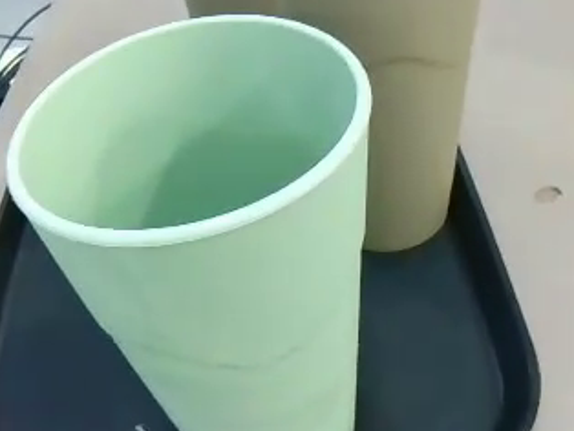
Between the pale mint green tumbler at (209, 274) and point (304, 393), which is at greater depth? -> Point (304, 393)
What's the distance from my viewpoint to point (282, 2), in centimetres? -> 24.0 centimetres
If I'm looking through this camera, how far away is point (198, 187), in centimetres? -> 21.3 centimetres
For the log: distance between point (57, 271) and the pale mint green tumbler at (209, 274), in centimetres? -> 24.0 centimetres
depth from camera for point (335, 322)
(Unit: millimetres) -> 169 millimetres
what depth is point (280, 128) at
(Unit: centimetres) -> 19.5 centimetres
